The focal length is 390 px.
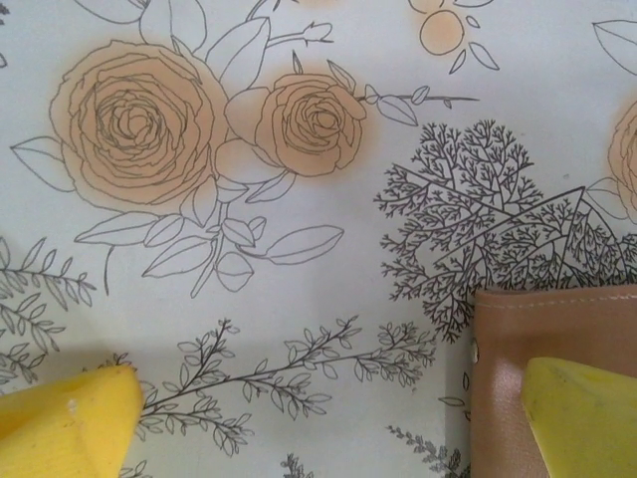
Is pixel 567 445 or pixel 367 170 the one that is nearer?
pixel 567 445

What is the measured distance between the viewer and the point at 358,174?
3.97 inches

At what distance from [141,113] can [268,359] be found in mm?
68

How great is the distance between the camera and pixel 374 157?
10.1 cm

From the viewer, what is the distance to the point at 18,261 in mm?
90

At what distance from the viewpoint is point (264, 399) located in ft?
0.329

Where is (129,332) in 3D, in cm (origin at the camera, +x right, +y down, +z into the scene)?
(-4.7, 2.3, 9.4)

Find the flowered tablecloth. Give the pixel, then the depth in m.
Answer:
[299, 329], 0.101 m

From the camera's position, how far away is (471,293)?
10.7 cm

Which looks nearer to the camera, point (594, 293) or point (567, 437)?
point (567, 437)

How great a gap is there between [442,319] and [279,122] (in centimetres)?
6.8

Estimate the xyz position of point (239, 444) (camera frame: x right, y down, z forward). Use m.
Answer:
(-0.021, 0.053, 0.100)

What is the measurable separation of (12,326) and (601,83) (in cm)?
16.7

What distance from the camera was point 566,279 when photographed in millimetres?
111

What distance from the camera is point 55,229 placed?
0.091 meters

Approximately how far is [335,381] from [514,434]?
49 mm

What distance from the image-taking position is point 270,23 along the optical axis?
0.096 metres
